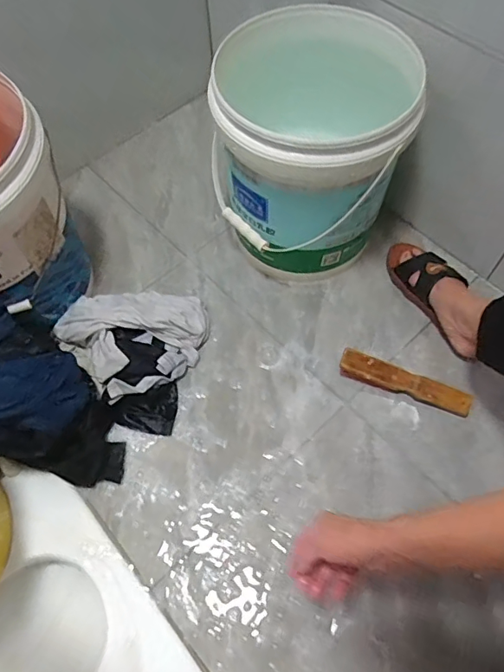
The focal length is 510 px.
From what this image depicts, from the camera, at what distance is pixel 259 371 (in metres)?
0.842

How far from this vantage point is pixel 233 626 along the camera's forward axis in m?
0.669

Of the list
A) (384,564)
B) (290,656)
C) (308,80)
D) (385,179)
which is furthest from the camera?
(308,80)

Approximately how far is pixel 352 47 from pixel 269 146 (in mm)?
239

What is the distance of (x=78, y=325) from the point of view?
2.615 ft

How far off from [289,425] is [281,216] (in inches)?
12.89

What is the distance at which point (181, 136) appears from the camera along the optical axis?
42.44 inches

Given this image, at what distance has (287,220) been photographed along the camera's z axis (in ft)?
2.607

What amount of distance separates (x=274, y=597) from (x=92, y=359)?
17.60 inches

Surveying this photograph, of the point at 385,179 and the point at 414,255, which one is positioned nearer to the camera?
the point at 385,179

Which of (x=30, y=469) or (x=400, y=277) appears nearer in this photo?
(x=30, y=469)

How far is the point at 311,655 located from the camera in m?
0.655

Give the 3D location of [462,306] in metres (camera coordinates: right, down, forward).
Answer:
(0.335, -0.047, 0.811)

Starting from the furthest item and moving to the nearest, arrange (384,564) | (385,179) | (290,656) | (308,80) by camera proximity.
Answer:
(308,80) > (385,179) > (290,656) > (384,564)

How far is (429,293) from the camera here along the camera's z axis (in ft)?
2.841

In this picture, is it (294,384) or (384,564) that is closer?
(384,564)

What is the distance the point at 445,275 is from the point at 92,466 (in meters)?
0.646

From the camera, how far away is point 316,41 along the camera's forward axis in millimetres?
760

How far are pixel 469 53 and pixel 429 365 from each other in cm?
45.3

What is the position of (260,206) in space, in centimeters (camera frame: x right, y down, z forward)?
(1.2, -19.4, 76.4)

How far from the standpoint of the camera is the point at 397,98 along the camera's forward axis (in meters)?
0.788

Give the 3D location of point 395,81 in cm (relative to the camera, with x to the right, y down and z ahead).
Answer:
(21.1, -37.4, 75.4)

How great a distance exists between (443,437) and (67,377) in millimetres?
577
